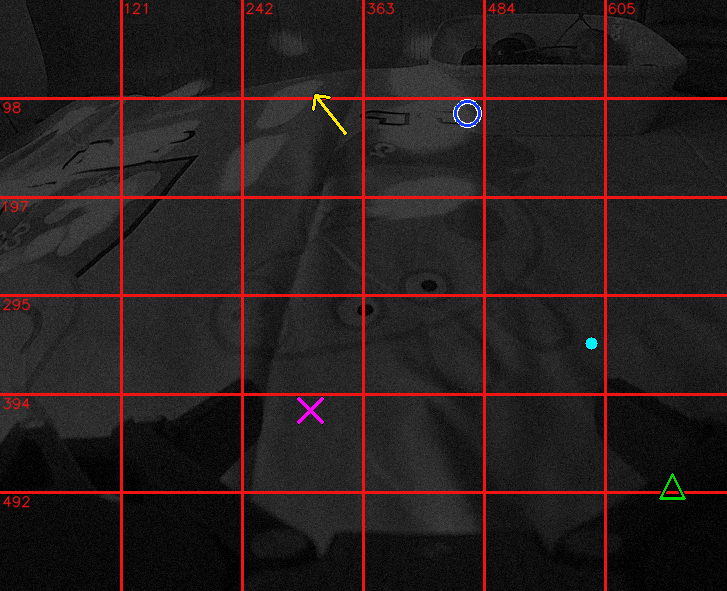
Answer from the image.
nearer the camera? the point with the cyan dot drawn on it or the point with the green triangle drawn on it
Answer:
point with the green triangle drawn on it
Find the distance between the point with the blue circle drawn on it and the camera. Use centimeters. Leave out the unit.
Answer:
33.2
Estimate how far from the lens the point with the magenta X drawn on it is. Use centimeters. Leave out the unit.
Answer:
20.1
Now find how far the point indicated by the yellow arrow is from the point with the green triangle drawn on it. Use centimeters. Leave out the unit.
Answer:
42.8
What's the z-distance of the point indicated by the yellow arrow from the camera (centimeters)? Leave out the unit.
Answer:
43.3
